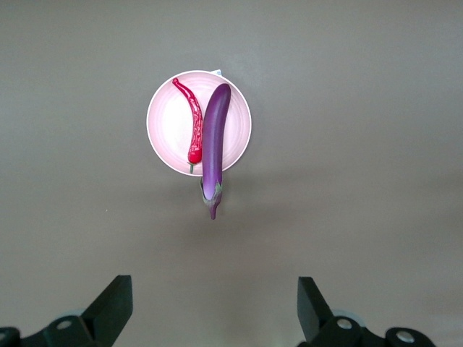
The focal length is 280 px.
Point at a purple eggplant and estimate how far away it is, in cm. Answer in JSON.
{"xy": [219, 101], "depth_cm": 49.9}
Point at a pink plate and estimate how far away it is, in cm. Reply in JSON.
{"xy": [169, 118], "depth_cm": 54.3}
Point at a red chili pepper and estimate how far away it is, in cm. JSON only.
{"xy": [195, 152], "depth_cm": 53.8}
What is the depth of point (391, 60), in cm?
53.7
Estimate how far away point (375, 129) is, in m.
0.562
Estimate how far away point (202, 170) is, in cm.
51.6
